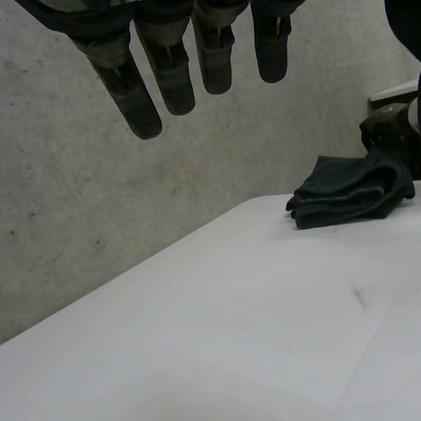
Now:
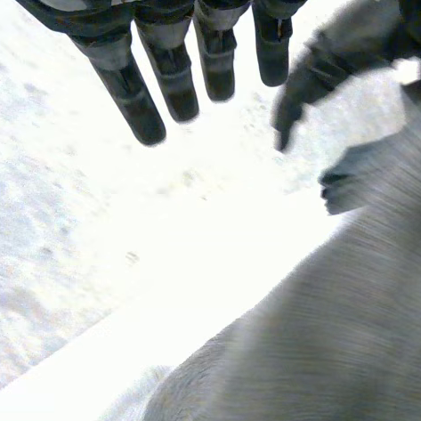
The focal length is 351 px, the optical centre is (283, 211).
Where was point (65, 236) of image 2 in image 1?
[33, 220]
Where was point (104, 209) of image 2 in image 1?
[75, 197]
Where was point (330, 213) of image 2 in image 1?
[296, 227]
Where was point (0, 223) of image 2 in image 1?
out of view
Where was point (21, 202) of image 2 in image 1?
out of view
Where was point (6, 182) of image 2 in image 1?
out of view
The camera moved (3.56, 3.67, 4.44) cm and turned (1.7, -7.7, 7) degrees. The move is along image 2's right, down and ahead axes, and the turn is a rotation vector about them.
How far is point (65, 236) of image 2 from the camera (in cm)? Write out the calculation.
In image 1: (33, 220)
Lens distortion: small
Without the rotation = (33, 220) rotated by (-1.7, 7.7, -7) degrees = (101, 255)
Shift in x = 101 − 65 = 36 px
Pixels from centre = 101 − 283 = -182 px
Depth = (focal length × move right − pixels from centre × move ahead) / shift = (351 × 3.56 − (-182) × 4.44) / 36 = (1249.56 − (-808.08)) / 36 = 2057.64 / 36 = 57.2 cm
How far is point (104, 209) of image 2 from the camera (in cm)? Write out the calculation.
In image 1: (75, 197)
Lens distortion: small
Without the rotation = (75, 197) rotated by (-1.7, 7.7, -7) degrees = (135, 229)
Shift in x = 135 − 104 = 31 px
Pixels from centre = 135 − 283 = -148 px
Depth = (focal length × move right − pixels from centre × move ahead) / shift = (351 × 3.56 − (-148) × 4.44) / 31 = (1249.56 − (-657.12)) / 31 = 1906.68 / 31 = 61.5 cm
